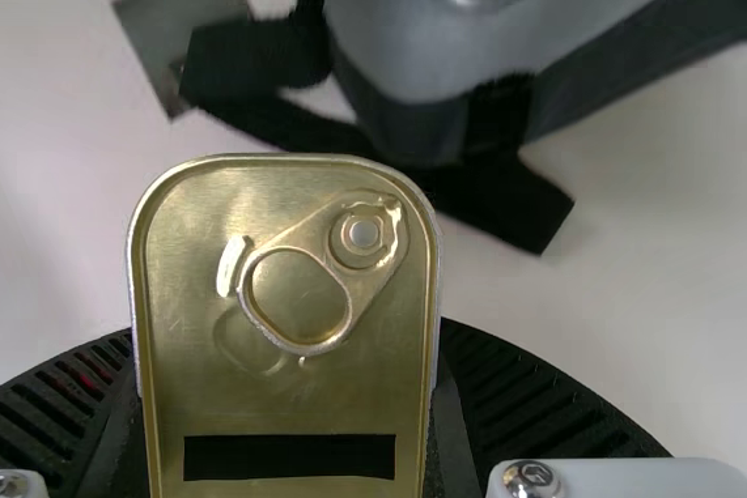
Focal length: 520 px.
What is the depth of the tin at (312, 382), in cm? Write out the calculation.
True span ≈ 5.1 cm
Edges: (140, 382), (429, 382)
Span in the image = 429 − 140 = 289 px
Distance = focal length × true span ÷ span in the image = 520 × 5.1 ÷ 289 = 9.2 cm
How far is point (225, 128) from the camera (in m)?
0.239
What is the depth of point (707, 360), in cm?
22.2
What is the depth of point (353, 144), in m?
0.228
